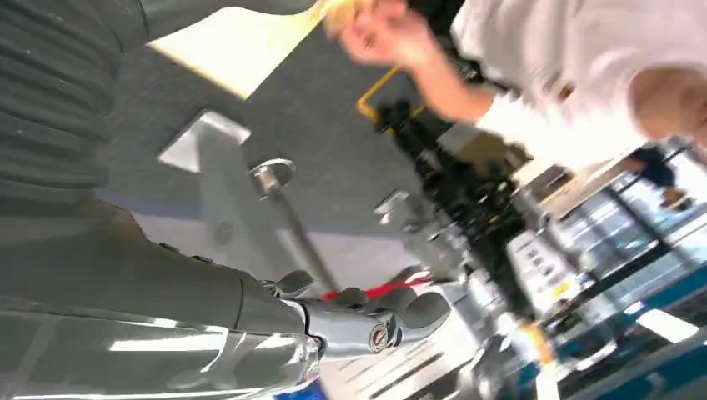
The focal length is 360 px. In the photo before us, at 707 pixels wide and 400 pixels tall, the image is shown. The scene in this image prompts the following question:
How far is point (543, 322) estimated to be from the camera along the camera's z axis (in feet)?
5.654

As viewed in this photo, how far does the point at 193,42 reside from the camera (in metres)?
0.465

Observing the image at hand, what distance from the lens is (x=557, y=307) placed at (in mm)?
1684
